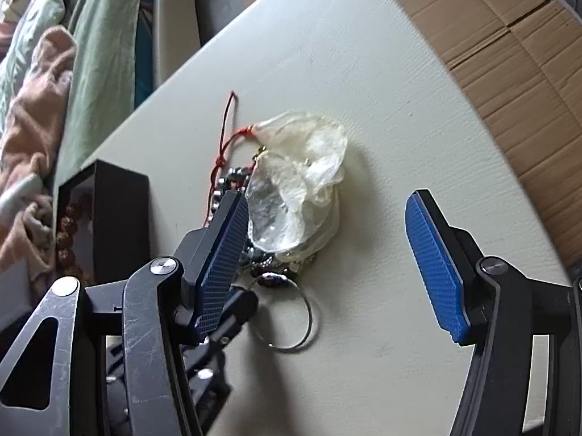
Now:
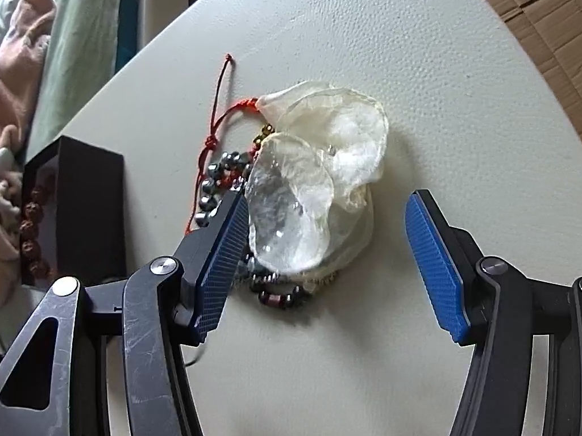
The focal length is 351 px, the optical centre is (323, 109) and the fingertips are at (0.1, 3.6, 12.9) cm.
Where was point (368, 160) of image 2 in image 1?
[330, 168]
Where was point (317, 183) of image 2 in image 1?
[295, 186]
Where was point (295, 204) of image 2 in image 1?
[282, 204]
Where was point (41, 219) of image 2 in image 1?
[75, 232]
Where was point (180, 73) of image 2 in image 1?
[193, 108]
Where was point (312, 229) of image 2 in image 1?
[293, 221]
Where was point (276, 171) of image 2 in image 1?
[268, 180]
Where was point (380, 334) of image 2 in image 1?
[347, 302]
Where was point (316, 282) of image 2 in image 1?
[299, 263]
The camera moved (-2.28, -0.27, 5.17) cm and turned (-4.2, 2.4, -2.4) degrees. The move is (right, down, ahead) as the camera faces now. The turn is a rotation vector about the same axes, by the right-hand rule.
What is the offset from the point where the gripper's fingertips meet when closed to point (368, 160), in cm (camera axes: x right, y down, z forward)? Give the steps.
Same point in image 1: (330, 168)
Lens distortion: small
With the camera's turn undone = (330, 168) rotated by (4.2, -2.4, 2.4) degrees = (313, 142)
Parallax in x = 313 - 368 = -55 px
Pixels from centre = 313 - 323 = -10 px
Depth = (focal length * move right - pixels from centre * move ahead) / parallax = (351 * (-2.28) - (-10) * 5.17) / (-55) = (-800.28 - (-51.7)) / (-55) = -748.58 / (-55) = 13.6 cm
Right of the camera = (x - centre x) * depth / focal length = (368 - 323) * 13.6 / 351 = 1.7 cm
Down from the camera = (y - centre y) * depth / focal length = (160 - 109) * 13.6 / 351 = 2.0 cm
From the fingertips = (right, down, depth) - fingertips = (1.7, 2.0, 13.6) - (0.1, 3.6, 12.9) = (1.6, -1.6, 0.7) cm
If I closed now, would that point be between the fingertips? maybe
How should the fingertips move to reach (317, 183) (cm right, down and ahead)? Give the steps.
Same point in image 1: (295, 186)
Lens distortion: small
With the camera's turn undone = (295, 186) rotated by (4.2, -2.4, 2.4) degrees = (278, 158)
Parallax in x = 278 - 317 = -39 px
Pixels from centre = 278 - 323 = -45 px
Depth = (focal length * move right - pixels from centre * move ahead) / parallax = (351 * (-2.28) - (-45) * 5.17) / (-39) = (-800.28 - (-232.65)) / (-39) = -567.63 / (-39) = 14.6 cm
Right of the camera = (x - centre x) * depth / focal length = (317 - 323) * 14.6 / 351 = -0.2 cm
Down from the camera = (y - centre y) * depth / focal length = (183 - 109) * 14.6 / 351 = 3.1 cm
From the fingertips = (right, down, depth) - fingertips = (-0.2, 3.1, 14.6) - (0.1, 3.6, 12.9) = (-0.3, -0.5, 1.7) cm
If I closed now, would that point be between the fingertips? no
